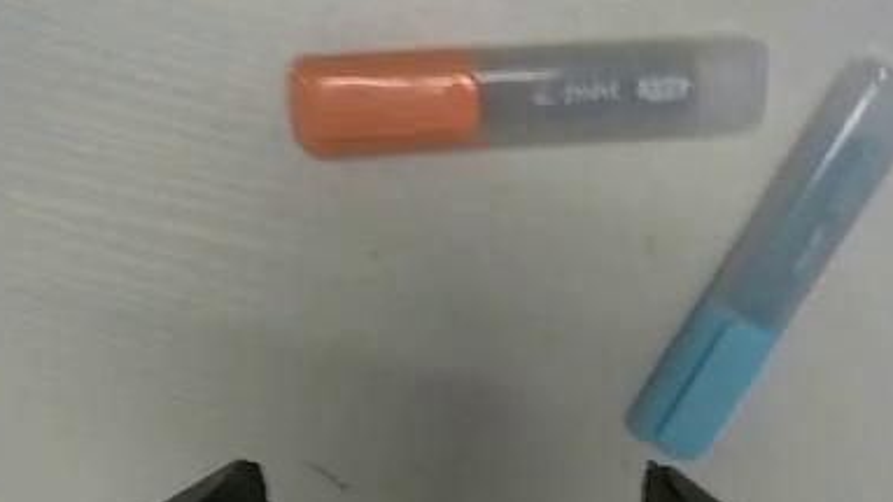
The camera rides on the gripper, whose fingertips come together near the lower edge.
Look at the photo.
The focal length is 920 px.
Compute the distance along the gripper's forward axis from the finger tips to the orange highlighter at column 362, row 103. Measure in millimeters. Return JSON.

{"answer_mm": 108}

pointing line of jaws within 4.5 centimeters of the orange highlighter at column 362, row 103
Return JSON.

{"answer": true}

